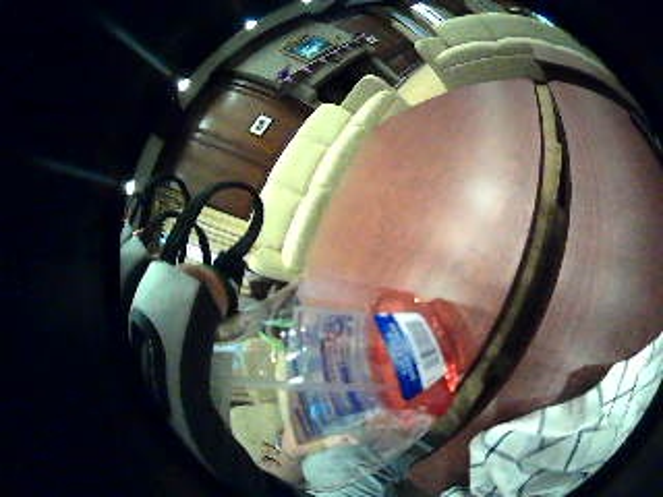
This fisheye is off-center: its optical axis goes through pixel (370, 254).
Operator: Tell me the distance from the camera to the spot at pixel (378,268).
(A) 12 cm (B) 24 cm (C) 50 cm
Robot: (B) 24 cm
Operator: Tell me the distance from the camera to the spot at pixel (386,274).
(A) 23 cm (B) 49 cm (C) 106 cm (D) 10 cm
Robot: (A) 23 cm
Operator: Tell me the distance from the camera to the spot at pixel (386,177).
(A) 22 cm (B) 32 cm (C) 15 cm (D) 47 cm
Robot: (B) 32 cm
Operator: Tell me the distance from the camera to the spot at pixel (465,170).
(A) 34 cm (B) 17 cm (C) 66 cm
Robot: (B) 17 cm
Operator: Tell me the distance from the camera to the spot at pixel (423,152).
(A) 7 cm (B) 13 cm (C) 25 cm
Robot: (C) 25 cm
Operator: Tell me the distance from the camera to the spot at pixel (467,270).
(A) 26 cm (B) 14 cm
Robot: (B) 14 cm
